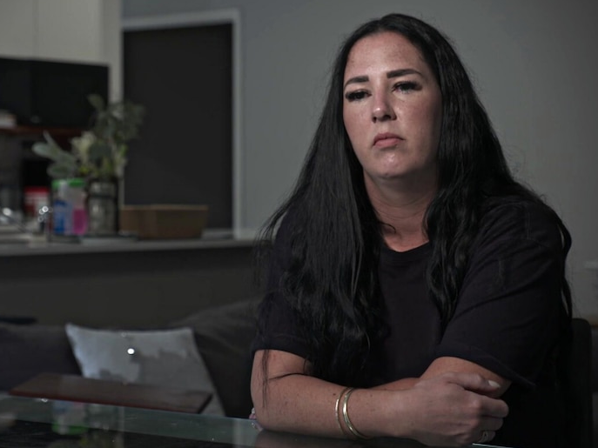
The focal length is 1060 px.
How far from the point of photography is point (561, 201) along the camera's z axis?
5435 mm

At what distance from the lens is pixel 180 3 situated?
7360mm

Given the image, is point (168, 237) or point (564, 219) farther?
point (564, 219)

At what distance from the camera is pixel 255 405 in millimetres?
1536

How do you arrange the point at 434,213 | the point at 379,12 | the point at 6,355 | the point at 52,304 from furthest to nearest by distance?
the point at 379,12 → the point at 52,304 → the point at 6,355 → the point at 434,213

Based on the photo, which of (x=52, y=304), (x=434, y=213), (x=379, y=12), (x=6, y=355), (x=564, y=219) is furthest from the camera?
(x=379, y=12)

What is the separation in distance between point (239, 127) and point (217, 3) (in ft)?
2.82

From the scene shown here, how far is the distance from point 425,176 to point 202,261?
2267 millimetres

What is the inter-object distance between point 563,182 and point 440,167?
13.1ft

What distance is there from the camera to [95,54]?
6890 mm

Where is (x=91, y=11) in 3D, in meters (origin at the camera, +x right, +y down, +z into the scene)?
(-1.35, -1.38, 6.91)

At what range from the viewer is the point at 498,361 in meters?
1.46

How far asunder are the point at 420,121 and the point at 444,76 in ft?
0.30

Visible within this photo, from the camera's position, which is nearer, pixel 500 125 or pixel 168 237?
pixel 168 237

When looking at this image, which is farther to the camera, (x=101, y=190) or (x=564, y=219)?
(x=564, y=219)

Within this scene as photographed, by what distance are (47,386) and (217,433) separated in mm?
1035

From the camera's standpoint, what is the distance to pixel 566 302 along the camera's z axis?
166 cm

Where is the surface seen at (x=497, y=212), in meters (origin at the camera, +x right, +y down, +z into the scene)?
(0.30, -0.02, 1.60)

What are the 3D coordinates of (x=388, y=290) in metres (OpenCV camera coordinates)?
(0.14, 0.10, 1.60)

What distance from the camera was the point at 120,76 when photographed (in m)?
6.96

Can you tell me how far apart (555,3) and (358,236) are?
429 centimetres

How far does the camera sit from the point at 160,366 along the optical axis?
2.47 m

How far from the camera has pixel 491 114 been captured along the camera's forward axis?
575 centimetres
